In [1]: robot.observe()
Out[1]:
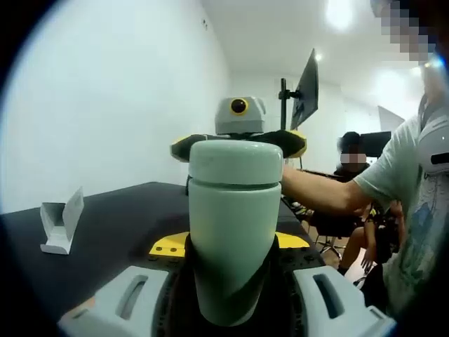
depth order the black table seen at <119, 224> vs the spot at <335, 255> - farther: the spot at <335, 255>
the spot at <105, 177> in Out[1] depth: 0.441 m
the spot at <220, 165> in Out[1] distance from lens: 0.072 m
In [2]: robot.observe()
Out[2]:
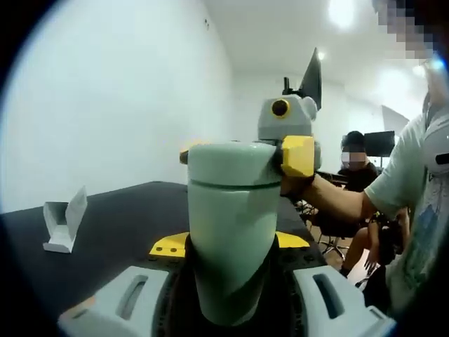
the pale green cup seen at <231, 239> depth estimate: 0.075 m
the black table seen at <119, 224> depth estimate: 0.245 m
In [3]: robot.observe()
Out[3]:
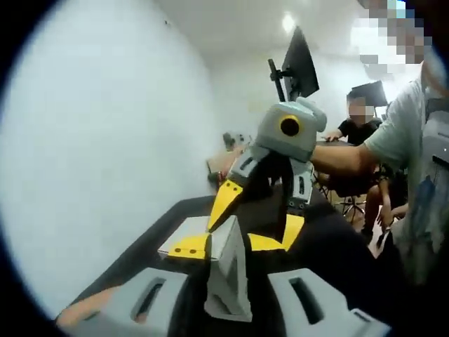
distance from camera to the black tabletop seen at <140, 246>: 0.390 m
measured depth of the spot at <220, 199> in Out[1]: 0.073 m
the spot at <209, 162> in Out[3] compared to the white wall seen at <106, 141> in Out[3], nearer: the white wall seen at <106, 141> in Out[3]
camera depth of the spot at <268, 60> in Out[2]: 1.730 m
